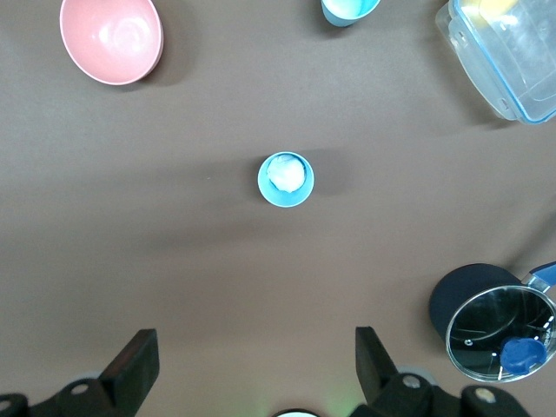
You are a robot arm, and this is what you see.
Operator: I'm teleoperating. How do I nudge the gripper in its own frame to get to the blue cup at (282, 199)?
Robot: Measured from the fingertips in the gripper frame, the blue cup at (282, 199) lies 1.8 cm to the right, 3.4 cm up and 36.3 cm forward.
